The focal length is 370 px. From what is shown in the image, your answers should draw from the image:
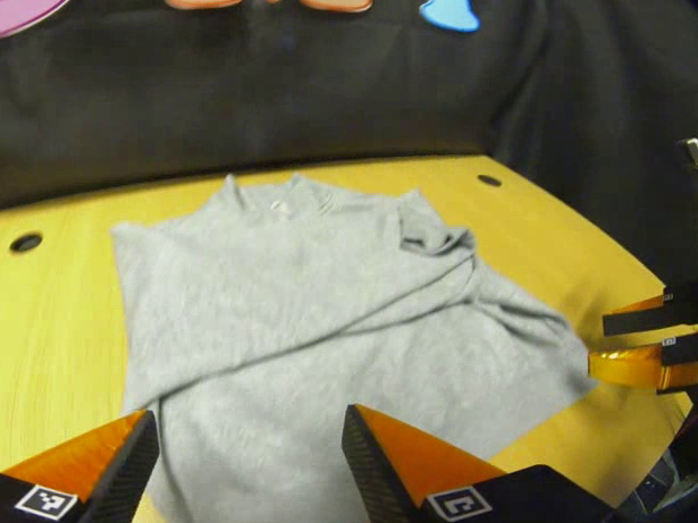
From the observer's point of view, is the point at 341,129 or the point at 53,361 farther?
the point at 341,129

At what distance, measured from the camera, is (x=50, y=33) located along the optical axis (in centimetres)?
24.9

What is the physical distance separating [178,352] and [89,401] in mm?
86

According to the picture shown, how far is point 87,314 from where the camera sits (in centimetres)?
26.5

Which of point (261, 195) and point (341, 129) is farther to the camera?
point (341, 129)

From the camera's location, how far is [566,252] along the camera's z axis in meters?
0.486

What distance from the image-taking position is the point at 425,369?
0.279 meters

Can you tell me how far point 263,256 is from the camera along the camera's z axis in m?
0.357

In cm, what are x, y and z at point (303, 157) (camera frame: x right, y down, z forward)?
(-6.8, -19.3, 56.6)

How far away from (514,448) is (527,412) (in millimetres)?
34

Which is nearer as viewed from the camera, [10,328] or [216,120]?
[10,328]

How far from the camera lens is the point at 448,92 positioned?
1.951 ft

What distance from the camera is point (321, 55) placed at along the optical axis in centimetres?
46.5

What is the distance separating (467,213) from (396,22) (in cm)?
37.0

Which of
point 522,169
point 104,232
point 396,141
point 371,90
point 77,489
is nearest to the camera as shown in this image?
point 77,489

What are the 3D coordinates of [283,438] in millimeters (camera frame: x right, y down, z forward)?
(-37, 134, 214)

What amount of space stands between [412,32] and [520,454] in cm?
65.1

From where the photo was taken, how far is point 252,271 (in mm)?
318

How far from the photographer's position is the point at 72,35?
0.884 feet

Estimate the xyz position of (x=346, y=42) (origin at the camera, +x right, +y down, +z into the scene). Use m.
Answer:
(0.021, -0.379, 0.468)

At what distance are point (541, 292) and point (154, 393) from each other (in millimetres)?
415

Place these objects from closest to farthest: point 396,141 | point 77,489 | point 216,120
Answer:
point 77,489 → point 216,120 → point 396,141

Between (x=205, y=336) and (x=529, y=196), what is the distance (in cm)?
63.8
